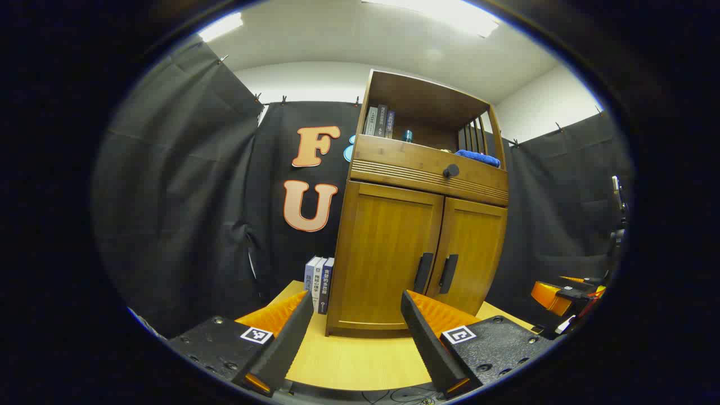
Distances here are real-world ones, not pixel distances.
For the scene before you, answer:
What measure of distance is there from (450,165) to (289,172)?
87.9 centimetres

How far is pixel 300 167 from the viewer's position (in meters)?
1.004

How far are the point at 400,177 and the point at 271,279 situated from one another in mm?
1083

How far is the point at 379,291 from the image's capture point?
45.8 cm

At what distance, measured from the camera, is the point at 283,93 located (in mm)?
1052

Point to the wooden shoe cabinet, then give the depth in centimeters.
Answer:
(419, 169), 47.7 centimeters

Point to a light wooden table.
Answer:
(360, 360)

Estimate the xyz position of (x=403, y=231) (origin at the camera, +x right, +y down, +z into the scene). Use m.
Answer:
(0.118, 0.080, 0.467)

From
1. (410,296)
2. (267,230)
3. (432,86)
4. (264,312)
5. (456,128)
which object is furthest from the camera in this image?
(267,230)

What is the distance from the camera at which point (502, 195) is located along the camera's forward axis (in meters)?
0.485

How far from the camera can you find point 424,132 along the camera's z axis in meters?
0.869

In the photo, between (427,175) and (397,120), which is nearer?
(427,175)

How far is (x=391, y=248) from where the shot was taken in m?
0.463

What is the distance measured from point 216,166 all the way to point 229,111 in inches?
14.41

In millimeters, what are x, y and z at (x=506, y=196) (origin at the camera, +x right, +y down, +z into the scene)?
(523, -35, 484)

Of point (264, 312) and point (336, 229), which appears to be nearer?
point (264, 312)

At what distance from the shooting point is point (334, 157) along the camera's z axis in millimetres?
1007

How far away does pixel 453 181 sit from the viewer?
18.93 inches

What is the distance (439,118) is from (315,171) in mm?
785
